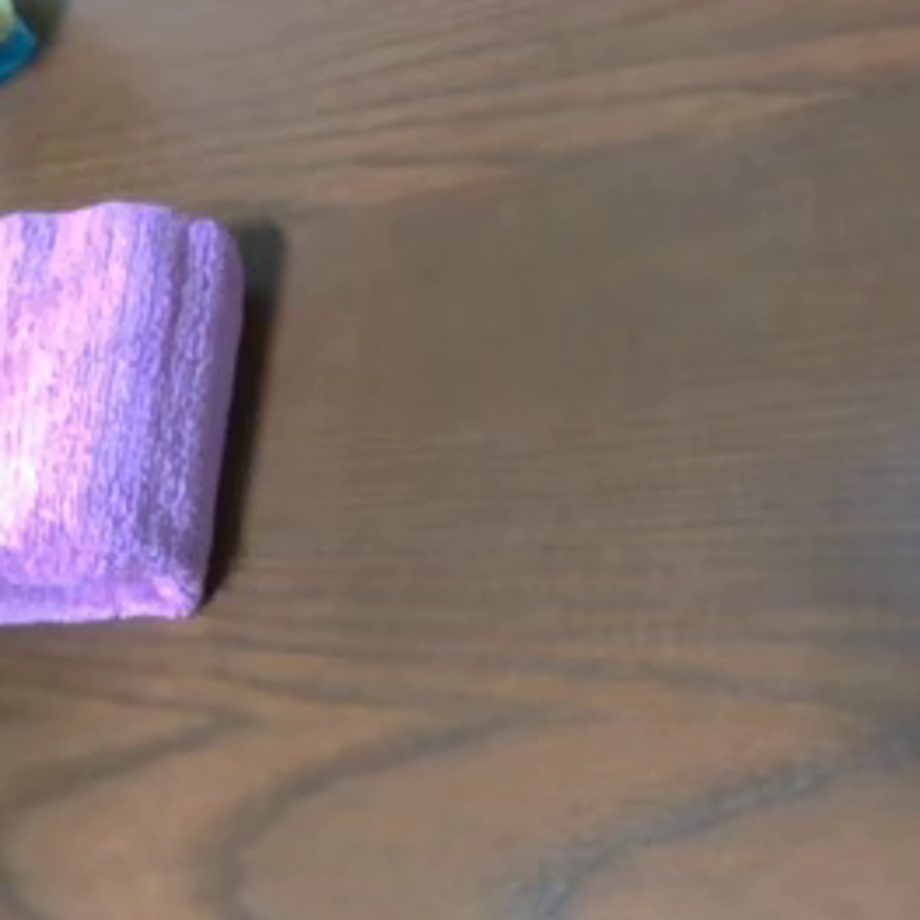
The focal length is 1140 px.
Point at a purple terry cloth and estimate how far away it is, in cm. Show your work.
Position in the image: (36, 386)
Opposite edges: (17, 215), (17, 620)
Size in the image = 620 - 215 = 405 px
Actual size: about 13.3 cm
Depth = focal length * actual size / size in the image = 1140 * 13.3 / 405 = 37.4 cm
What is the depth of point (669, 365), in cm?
30.4
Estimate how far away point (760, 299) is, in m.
0.30
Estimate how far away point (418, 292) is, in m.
0.35
